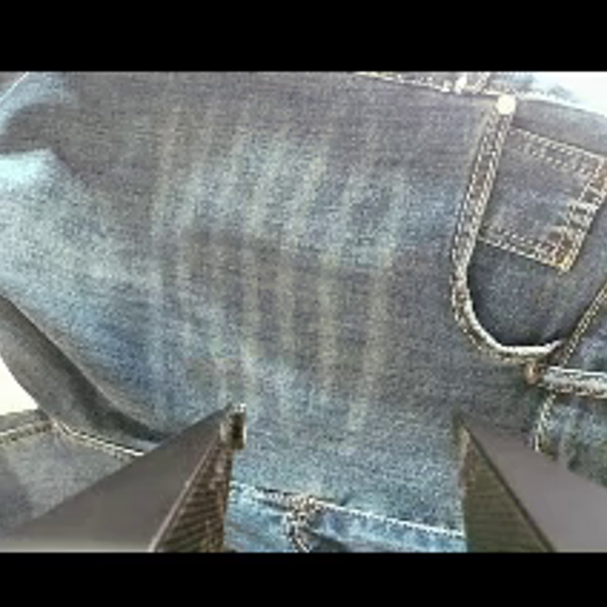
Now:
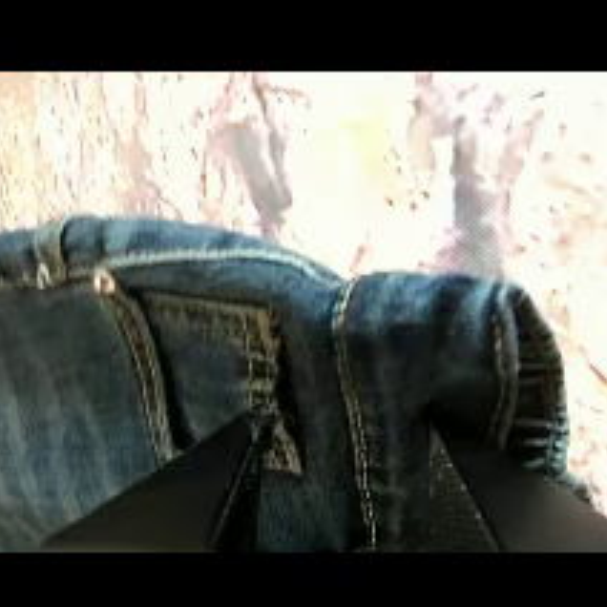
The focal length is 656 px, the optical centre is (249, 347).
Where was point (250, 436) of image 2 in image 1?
on the gripper
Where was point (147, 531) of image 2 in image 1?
on the gripper
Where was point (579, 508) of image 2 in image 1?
on the gripper
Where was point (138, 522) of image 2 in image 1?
on the gripper
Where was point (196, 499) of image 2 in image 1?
on the gripper
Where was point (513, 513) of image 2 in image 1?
on the gripper
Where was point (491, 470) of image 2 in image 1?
on the gripper
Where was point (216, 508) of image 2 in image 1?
on the gripper
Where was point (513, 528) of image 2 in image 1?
on the gripper
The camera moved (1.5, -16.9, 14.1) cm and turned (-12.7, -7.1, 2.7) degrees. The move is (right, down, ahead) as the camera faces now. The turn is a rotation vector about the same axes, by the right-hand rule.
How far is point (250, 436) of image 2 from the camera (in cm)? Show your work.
In image 1: it moves with the camera, so can't triangulate
Depth by eye ≈ 14.4 cm
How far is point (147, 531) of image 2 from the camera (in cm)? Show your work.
In image 1: it moves with the camera, so can't triangulate
Depth by eye ≈ 10.3 cm
